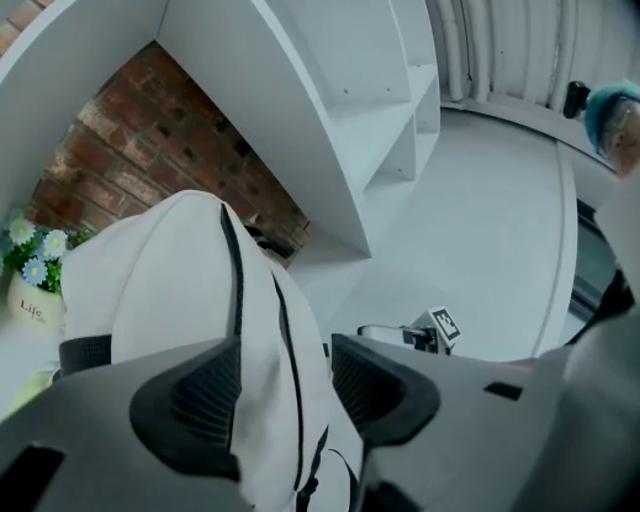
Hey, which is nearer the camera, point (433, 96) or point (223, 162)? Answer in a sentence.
Point (223, 162) is nearer.
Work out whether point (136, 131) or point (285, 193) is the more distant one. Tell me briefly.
Looks like point (285, 193).
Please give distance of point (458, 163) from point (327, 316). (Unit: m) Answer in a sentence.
My estimate is 1.067 m.
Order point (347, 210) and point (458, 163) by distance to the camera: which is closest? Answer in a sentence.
The closer one is point (347, 210).
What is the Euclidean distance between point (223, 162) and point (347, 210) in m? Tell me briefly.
Estimated: 0.322 m.
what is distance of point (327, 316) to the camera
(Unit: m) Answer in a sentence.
Its depth is about 0.556 m.
